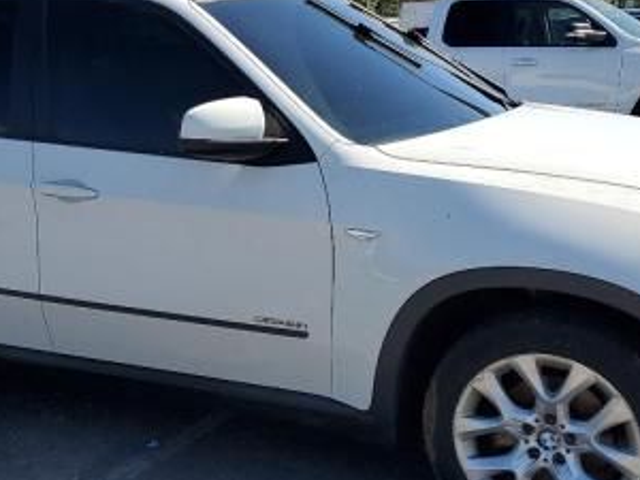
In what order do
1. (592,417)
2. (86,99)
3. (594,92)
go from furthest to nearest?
(594,92), (86,99), (592,417)

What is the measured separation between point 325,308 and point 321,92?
782 mm

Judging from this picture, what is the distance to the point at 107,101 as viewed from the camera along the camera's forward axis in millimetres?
4031

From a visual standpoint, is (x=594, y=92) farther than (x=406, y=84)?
Yes

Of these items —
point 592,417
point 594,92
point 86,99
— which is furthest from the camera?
point 594,92

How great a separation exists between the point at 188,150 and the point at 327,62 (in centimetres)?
74

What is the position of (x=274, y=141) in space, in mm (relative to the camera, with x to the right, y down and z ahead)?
(-152, -323, 3641)

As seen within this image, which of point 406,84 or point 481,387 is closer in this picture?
point 481,387

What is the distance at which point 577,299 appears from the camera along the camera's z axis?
3371 mm

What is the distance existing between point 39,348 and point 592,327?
213 centimetres

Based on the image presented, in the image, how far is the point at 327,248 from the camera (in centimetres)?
357

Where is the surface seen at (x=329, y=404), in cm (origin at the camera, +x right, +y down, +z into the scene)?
(3, 55, 370)

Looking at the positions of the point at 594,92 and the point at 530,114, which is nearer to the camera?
the point at 530,114

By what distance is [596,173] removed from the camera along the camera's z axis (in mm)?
3499

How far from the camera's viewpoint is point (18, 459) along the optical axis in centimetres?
432

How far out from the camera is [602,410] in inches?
131

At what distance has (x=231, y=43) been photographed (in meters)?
3.87

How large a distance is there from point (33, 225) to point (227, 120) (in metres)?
1.02

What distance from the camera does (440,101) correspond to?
428 centimetres

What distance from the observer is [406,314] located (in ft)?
11.4

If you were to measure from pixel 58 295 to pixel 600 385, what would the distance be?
1.99m

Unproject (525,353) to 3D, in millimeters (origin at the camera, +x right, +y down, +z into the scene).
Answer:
(624, 343, 3359)

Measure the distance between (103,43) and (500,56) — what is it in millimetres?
9000
